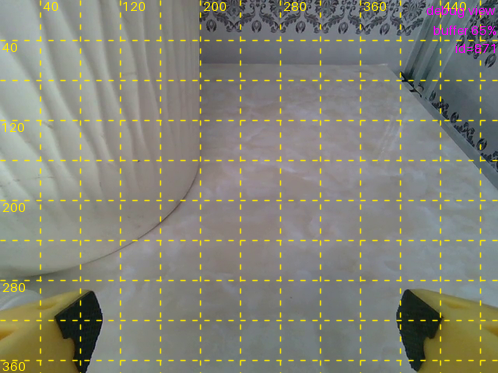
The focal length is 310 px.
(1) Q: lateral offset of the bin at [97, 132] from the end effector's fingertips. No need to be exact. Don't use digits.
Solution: left: seven centimetres
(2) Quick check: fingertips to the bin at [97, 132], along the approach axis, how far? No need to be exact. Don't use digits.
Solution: seven centimetres
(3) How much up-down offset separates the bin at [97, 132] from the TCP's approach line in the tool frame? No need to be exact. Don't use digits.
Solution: up: four centimetres
